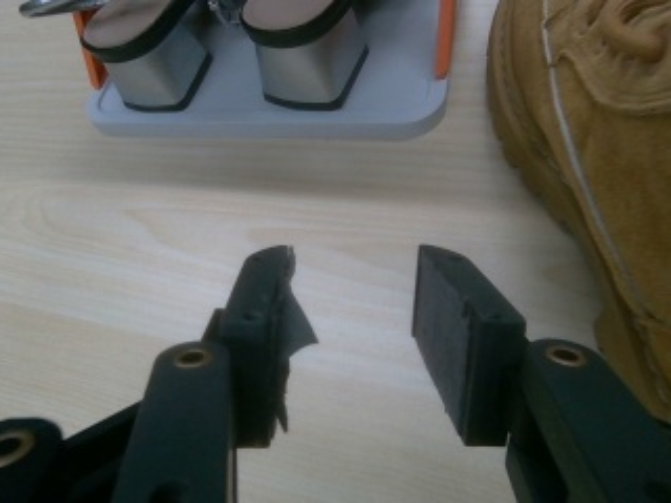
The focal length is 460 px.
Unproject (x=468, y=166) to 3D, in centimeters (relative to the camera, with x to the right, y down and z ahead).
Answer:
(6.7, -4.3, 23.3)

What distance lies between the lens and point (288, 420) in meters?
0.20

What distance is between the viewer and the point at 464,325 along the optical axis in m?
0.08

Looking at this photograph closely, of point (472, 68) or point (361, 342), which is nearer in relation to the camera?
point (361, 342)

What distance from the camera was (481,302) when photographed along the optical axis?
8.0cm

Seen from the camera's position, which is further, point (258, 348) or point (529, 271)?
point (529, 271)

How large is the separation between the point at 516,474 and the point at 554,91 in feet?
0.49

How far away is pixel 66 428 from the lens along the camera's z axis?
0.702ft

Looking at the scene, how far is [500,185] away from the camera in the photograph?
22.5cm

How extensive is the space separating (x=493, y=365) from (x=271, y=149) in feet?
0.70

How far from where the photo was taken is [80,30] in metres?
0.27

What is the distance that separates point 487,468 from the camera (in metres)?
0.17

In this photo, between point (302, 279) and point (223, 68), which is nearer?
point (302, 279)

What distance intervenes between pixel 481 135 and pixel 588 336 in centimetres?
11.1

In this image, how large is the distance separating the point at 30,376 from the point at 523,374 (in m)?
0.25

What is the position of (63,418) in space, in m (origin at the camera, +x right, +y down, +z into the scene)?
(-0.134, 0.082, 0.217)

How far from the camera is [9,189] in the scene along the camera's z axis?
29.8cm
